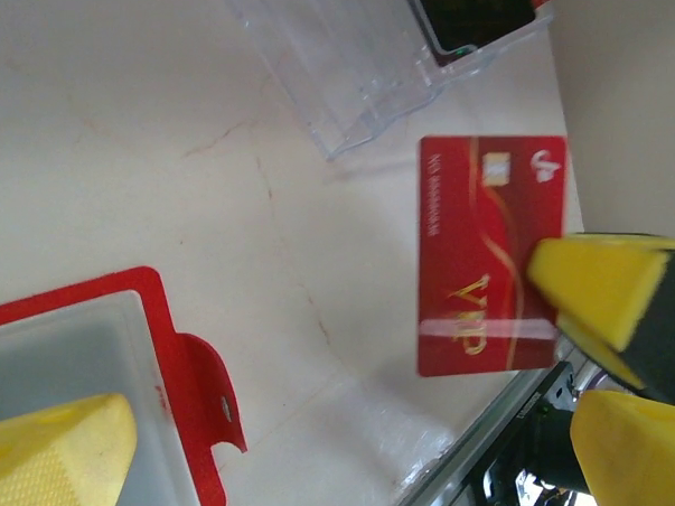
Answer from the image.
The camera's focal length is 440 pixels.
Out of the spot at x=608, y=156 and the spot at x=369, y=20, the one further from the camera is the spot at x=608, y=156.
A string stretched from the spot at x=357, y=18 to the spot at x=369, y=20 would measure 0.7 cm.
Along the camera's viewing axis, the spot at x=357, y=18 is 23.9 cm out.
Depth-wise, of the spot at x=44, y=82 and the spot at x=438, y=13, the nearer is the spot at x=44, y=82.
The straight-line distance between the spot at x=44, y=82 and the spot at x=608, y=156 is 61.3 cm.
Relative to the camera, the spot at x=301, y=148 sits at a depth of 23.1 cm.
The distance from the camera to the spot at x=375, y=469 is 25.1 cm.
